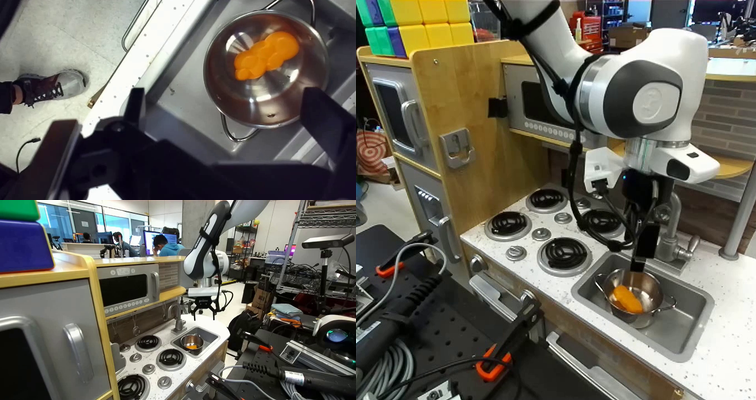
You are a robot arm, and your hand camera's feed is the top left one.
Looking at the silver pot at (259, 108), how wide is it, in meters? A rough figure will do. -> around 0.13 meters
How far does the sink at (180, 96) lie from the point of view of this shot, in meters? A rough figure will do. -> around 0.39 meters
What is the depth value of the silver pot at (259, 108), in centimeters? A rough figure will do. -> around 34 centimeters
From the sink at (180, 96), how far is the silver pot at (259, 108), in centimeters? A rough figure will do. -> around 11 centimeters
